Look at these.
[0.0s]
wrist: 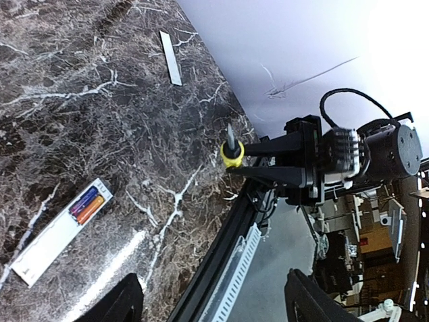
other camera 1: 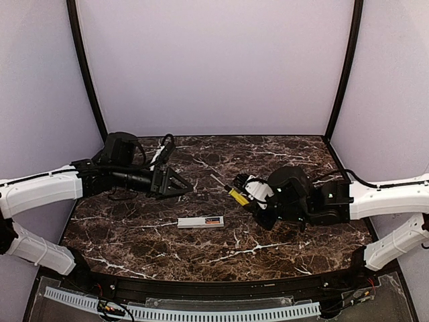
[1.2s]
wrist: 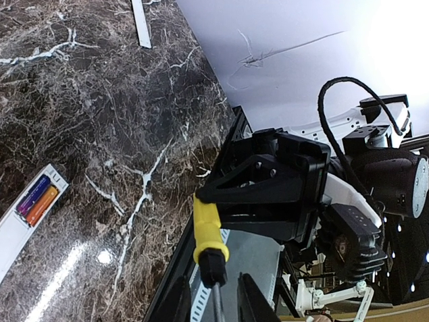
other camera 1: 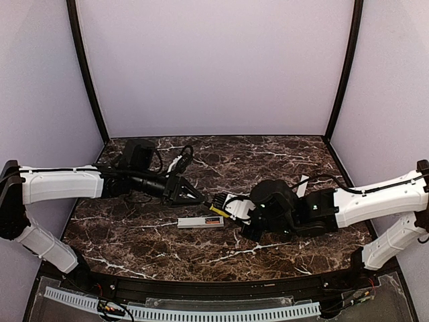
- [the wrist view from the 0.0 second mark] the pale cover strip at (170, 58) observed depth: 47.3 centimeters
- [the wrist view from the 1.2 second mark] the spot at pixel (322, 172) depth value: 17.3 centimeters
